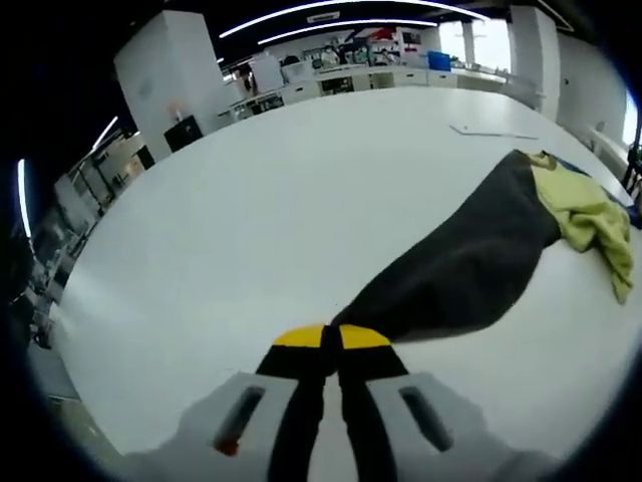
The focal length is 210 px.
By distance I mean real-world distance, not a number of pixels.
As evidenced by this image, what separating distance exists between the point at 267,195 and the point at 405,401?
302mm

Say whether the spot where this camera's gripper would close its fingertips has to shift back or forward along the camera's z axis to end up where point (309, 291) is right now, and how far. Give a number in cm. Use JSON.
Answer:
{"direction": "forward", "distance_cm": 5.6}

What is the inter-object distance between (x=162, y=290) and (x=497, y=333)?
0.375 meters

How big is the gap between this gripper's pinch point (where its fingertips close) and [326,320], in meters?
0.039

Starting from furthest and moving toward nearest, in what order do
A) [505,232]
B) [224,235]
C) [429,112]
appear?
[429,112], [224,235], [505,232]

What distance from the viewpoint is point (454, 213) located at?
200 millimetres

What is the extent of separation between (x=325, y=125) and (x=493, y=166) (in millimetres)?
394

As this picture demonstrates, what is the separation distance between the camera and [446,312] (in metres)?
0.129

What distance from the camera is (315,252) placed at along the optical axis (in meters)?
0.209

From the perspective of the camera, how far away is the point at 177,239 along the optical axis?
0.945 feet

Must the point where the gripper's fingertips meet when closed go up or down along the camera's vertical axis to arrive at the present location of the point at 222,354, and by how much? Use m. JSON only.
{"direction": "down", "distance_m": 0.057}

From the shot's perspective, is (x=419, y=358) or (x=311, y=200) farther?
(x=311, y=200)

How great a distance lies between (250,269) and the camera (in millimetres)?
212

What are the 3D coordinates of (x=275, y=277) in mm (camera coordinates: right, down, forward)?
(-52, 41, 198)

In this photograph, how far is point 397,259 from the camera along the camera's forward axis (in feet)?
0.570

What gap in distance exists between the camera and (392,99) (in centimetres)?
58.7

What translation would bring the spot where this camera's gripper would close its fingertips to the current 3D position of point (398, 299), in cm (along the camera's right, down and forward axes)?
(5.1, -0.6, 1.2)

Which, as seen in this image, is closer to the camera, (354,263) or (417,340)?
(417,340)

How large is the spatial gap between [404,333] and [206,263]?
0.766 feet

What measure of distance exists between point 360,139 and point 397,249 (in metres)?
0.274

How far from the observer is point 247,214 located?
0.282 m

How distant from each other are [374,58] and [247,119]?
540.2 cm

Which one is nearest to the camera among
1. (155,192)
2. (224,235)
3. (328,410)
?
(328,410)

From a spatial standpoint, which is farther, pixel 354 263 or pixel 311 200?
pixel 311 200

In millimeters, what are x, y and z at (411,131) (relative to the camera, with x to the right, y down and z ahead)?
(170, -214, 373)

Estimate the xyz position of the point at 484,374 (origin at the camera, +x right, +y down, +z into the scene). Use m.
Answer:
(0.113, 0.101, 0.096)

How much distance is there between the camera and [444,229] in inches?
7.38
